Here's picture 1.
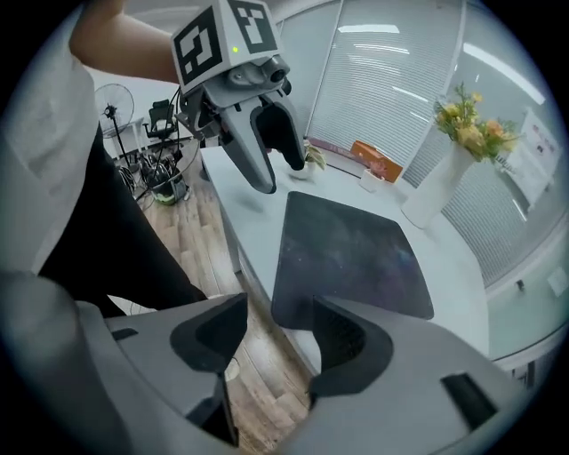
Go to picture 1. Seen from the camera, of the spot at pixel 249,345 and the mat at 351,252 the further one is the spot at pixel 249,345.
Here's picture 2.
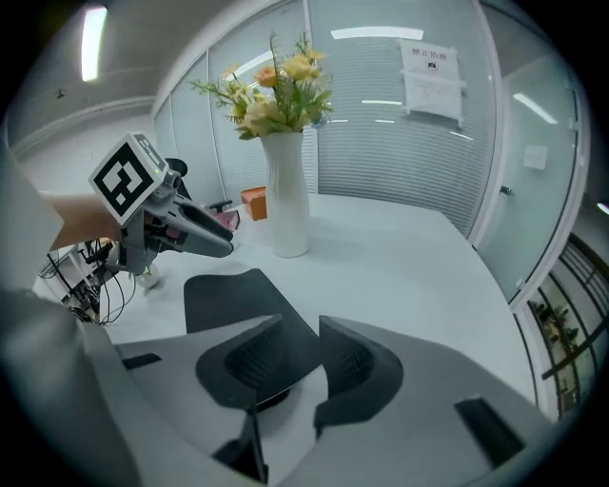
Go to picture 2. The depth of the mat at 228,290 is 9 inches.
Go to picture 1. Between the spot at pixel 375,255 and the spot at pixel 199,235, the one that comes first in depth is the spot at pixel 375,255.
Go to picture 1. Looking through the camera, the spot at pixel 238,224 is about 7 inches away.
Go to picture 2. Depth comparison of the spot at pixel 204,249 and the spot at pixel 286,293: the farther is the spot at pixel 286,293.
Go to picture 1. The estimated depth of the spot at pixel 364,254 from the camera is 7 inches.
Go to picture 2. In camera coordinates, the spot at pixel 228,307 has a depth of 8 inches.
